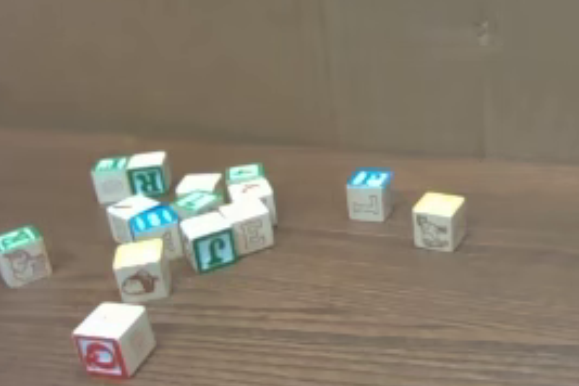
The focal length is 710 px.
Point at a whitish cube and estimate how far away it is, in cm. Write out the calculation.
Pixel: (142, 261)
Endpoints: (136, 244), (146, 299)
Size in pixels = sqrt((146 - 136)^2 + (299 - 244)^2) = 56 px
True size ≈ 3.8 cm
Depth = focal length * true size / size in pixels = 710 * 3.8 / 56 = 48.2 cm
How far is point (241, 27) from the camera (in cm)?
68.8
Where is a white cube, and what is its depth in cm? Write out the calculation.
Pixel: (439, 211)
Endpoints: (439, 194), (439, 250)
Size in pixels = 250 - 194 = 56 px
True size ≈ 4.0 cm
Depth = focal length * true size / size in pixels = 710 * 4.0 / 56 = 50.7 cm
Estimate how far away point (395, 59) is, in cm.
64.2
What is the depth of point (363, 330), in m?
0.426
